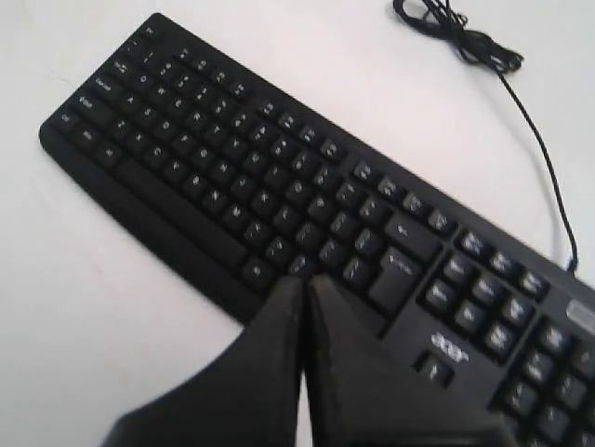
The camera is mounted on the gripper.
the keyboard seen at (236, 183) offset from gripper (L/R): left: 4 centimetres
the keyboard offset from the gripper tips along pointing direction: 20 centimetres
